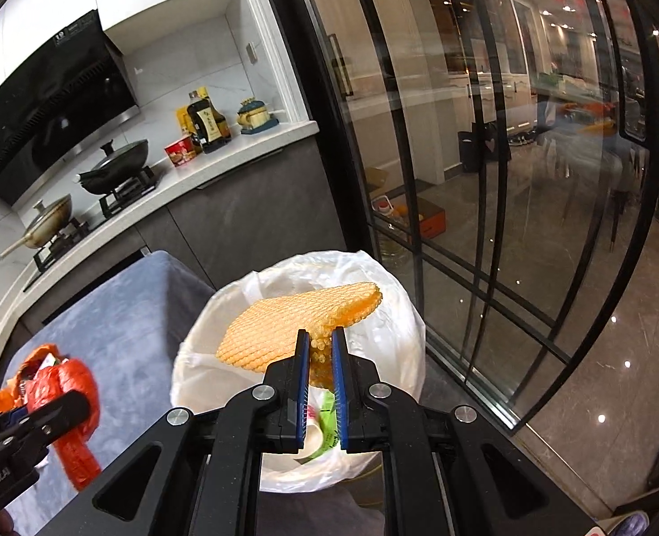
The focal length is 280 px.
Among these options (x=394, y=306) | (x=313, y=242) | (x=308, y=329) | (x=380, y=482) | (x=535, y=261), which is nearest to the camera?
(x=308, y=329)

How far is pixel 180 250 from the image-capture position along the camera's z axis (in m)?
0.789

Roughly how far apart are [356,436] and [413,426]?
0.050 feet

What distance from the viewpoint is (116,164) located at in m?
0.701

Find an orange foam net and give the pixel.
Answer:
[292,322]

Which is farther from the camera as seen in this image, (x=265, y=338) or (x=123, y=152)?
(x=123, y=152)

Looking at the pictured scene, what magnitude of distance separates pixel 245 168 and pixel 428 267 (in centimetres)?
61.3

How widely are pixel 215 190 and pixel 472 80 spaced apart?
72.4 centimetres

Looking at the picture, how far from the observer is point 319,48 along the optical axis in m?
0.586

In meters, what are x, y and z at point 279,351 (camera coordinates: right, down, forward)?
(-0.025, 0.043, 0.137)

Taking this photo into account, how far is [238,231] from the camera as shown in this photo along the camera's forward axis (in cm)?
86.0

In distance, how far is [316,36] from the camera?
565mm

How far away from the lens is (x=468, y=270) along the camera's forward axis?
1.971ft

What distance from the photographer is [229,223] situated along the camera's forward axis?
2.729 ft

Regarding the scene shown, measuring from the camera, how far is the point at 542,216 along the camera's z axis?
13.90 inches

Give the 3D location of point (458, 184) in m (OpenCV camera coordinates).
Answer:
(0.262, -0.169, 0.501)

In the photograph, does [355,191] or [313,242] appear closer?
[355,191]

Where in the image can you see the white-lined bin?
(390, 371)

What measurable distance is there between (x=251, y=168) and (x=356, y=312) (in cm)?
76.7
